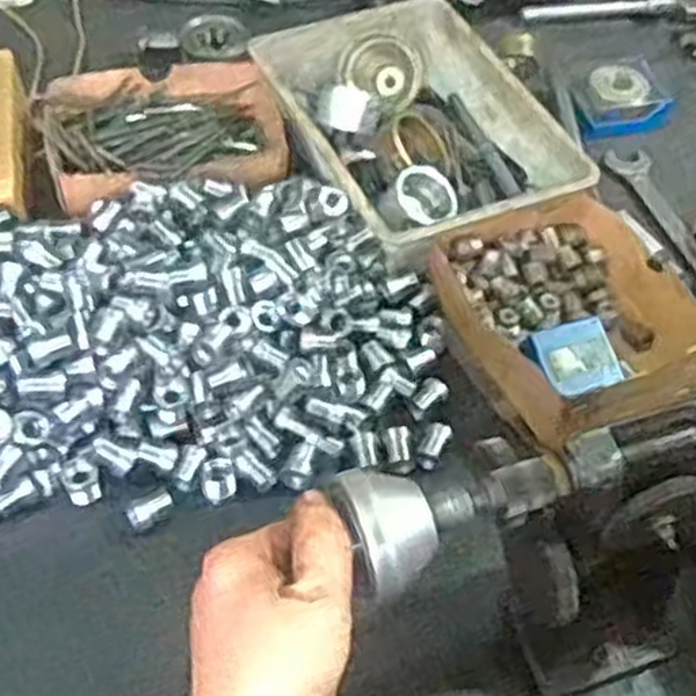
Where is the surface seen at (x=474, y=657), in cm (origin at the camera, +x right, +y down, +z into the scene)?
(6.7, 16.5, 51.9)

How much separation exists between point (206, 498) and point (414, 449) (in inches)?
5.07

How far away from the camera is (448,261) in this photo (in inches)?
26.43

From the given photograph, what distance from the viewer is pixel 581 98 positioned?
2.741 ft

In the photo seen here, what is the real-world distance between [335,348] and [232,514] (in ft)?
0.42

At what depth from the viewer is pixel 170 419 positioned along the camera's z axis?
602 millimetres

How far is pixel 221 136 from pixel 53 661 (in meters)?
0.42

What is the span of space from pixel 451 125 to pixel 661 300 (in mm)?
232

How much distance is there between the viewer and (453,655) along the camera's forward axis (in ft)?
1.70

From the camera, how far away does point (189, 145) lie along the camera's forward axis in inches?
29.81

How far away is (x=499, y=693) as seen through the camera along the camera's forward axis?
51.2 centimetres

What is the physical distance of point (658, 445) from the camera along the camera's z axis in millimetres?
424

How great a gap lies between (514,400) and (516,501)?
0.769 ft

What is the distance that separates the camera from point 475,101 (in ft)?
2.59

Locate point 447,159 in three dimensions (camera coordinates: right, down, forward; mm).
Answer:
(77, -145, 764)

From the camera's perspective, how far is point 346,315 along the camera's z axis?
2.140 ft

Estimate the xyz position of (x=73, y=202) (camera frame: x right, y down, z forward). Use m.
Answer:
(-0.194, -0.102, 0.700)

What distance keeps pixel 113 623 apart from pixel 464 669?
0.19 meters
